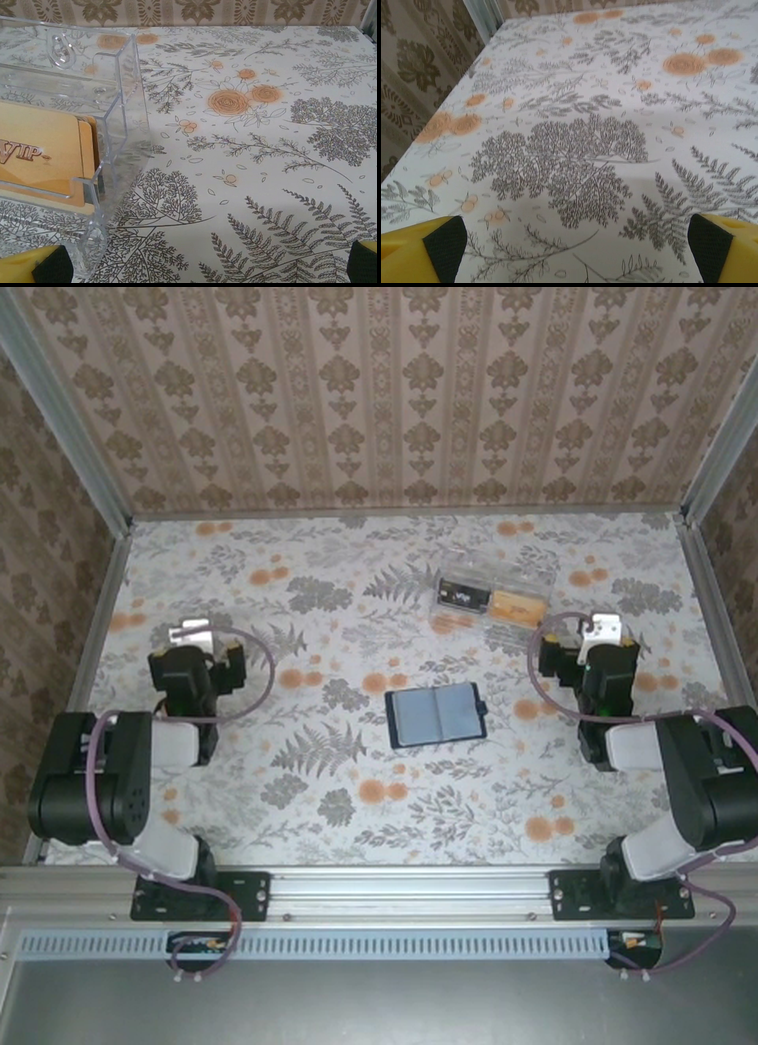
**Question:** Going 10 cm along the direction the fingers point: short of the tan VIP card located at (28, 152) still?
**Answer:** No

**Question:** Is the tan VIP card located at (28, 152) left or right of the gripper, and by how much? Reply in plain English.
**Answer:** Something like 9.3 cm left.

**Question:** In the wrist cam view, is the tan VIP card located at (28, 152) up or down from where the gripper points, and by how much? Reply in plain English.
**Answer:** Approximately 0.9 cm up.

